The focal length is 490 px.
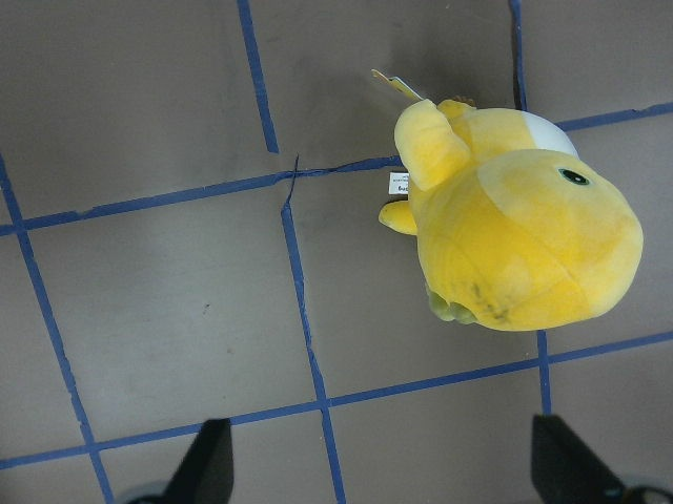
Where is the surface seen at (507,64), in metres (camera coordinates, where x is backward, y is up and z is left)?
(-0.447, 0.174, -0.155)

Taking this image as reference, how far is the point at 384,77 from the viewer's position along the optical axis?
1.443 feet

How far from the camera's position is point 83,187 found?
1.467 ft

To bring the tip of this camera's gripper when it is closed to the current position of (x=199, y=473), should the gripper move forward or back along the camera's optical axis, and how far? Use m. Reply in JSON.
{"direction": "back", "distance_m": 0.044}

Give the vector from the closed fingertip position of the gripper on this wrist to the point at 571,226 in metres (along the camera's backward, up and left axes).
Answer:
(-0.094, 0.072, -0.110)

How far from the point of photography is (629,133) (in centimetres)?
46.7

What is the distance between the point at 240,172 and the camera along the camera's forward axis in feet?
1.486

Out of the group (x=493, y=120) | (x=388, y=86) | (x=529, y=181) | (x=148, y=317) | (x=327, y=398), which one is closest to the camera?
(x=529, y=181)

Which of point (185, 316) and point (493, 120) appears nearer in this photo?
point (493, 120)

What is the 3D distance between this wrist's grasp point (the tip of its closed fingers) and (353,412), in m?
0.369

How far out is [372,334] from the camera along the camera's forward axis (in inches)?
19.51

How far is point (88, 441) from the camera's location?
502 millimetres

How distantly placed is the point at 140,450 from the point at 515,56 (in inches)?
21.18

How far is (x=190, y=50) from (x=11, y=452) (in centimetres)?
44.1

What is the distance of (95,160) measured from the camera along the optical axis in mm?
443

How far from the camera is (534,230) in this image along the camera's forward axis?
0.257 m

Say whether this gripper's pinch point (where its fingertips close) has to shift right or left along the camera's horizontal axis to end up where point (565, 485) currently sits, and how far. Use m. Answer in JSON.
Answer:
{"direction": "right", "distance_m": 0.046}

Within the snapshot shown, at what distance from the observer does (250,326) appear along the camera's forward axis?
486 mm

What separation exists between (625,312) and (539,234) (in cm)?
32.4

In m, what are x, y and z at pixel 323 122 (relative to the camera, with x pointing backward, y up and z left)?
(-0.448, 0.121, 0.013)

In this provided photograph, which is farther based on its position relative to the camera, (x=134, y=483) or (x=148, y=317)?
(x=134, y=483)

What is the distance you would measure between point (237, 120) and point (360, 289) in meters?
0.198

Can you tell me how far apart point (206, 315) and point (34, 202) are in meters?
0.188

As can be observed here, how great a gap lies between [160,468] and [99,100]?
0.373 m

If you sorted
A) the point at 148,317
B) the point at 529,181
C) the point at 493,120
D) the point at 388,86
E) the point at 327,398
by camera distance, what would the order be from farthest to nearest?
the point at 327,398
the point at 148,317
the point at 388,86
the point at 493,120
the point at 529,181

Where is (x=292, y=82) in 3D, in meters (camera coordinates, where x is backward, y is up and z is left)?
(-0.439, 0.154, 0.040)
